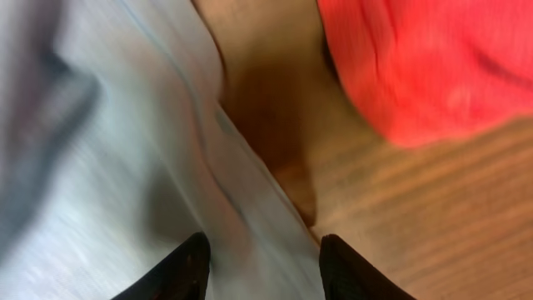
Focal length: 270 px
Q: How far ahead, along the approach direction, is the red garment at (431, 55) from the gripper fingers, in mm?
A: 16 mm
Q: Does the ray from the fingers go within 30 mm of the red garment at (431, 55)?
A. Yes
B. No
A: B
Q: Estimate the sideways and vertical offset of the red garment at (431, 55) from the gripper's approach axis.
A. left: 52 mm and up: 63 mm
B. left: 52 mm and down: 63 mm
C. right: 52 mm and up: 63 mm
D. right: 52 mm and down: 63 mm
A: C
